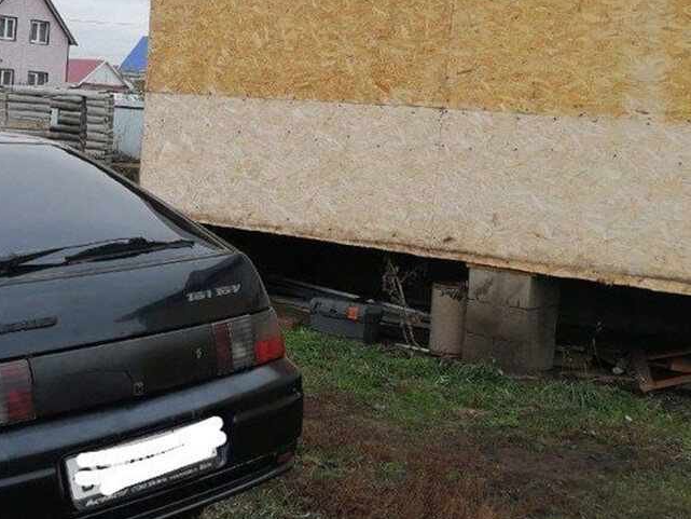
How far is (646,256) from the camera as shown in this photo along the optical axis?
7.50 m

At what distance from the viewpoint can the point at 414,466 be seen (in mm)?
5532

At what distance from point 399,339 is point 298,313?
3.36 feet

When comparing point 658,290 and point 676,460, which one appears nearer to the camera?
point 676,460

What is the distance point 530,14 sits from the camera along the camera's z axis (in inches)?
311

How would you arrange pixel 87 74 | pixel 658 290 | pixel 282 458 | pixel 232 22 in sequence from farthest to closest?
pixel 87 74
pixel 232 22
pixel 658 290
pixel 282 458

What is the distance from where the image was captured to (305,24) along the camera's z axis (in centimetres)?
894

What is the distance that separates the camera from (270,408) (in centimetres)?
375

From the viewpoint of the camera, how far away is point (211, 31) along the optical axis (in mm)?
9453

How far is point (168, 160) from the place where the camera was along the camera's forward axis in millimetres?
9757

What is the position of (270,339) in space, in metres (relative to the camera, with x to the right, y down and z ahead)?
(-0.27, 0.28, 3.90)

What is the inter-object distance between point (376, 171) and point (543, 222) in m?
1.44

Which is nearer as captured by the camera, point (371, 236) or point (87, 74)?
point (371, 236)

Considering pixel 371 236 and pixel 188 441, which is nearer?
pixel 188 441

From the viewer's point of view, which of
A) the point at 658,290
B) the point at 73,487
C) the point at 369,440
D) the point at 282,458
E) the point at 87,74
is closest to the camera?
the point at 73,487

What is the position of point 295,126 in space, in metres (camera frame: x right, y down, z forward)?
(-0.41, -1.09, 9.02)

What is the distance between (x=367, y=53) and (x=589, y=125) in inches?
75.4

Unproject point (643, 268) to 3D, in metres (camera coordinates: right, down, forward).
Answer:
(1.96, 0.05, 7.52)

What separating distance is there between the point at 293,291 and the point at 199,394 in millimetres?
6439

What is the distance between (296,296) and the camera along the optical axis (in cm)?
991

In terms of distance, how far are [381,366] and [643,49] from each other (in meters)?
2.79

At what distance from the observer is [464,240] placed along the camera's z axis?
8241mm

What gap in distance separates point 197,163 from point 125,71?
212 feet
